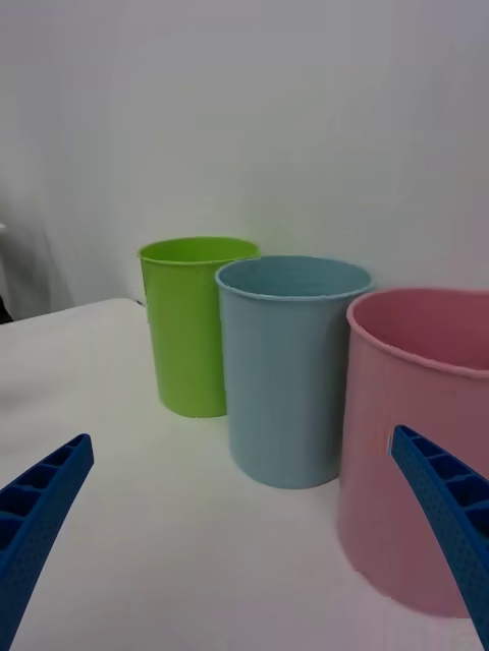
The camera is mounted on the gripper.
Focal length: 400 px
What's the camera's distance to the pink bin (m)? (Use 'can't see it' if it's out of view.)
0.249 metres
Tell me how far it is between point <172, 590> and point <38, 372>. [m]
0.477 metres
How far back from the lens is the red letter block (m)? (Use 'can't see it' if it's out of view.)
can't see it
